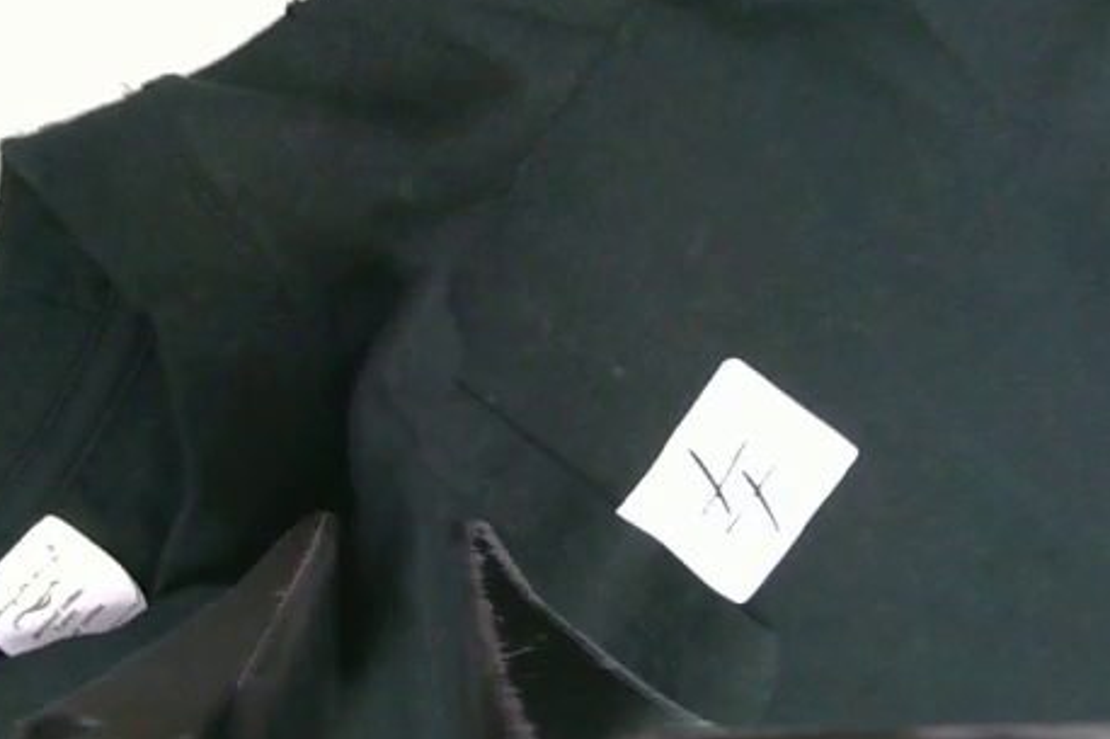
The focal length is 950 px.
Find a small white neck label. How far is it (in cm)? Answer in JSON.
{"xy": [56, 587], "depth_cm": 19.5}
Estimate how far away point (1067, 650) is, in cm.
28.8
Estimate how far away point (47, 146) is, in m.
0.164
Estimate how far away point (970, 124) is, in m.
0.220
